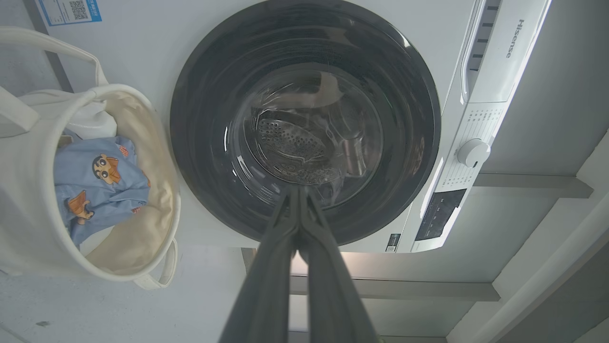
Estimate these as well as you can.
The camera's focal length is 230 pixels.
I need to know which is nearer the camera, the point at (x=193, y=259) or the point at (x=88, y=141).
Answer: The point at (x=88, y=141)
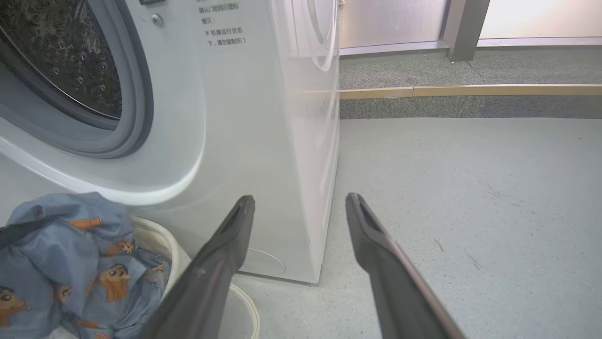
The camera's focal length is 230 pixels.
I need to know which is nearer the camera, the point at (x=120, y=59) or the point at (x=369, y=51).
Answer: The point at (x=120, y=59)
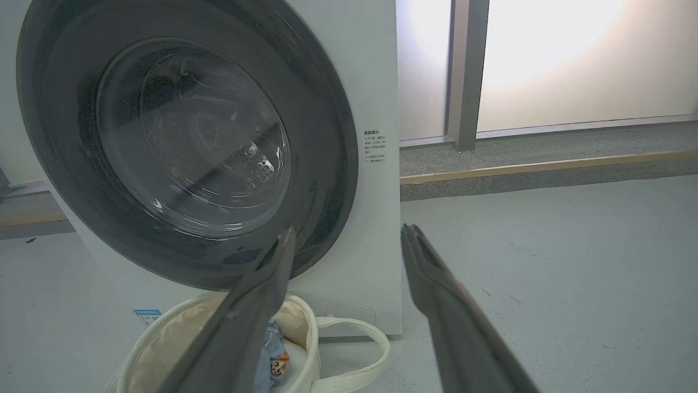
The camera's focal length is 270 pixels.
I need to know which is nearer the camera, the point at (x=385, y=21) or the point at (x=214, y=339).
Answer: The point at (x=214, y=339)
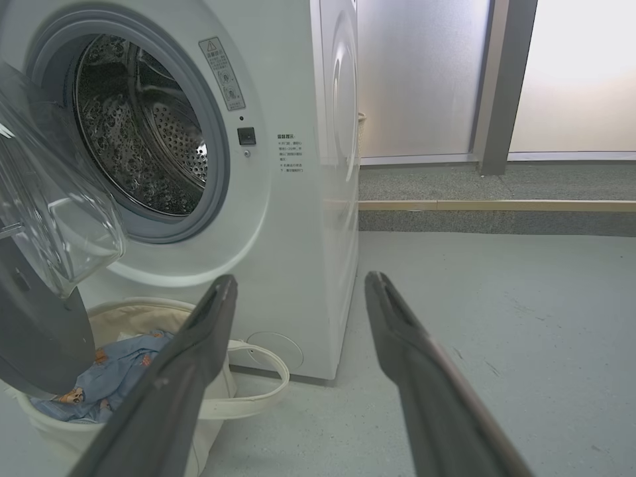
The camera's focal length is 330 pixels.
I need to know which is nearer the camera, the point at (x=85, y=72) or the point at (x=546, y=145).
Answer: The point at (x=85, y=72)
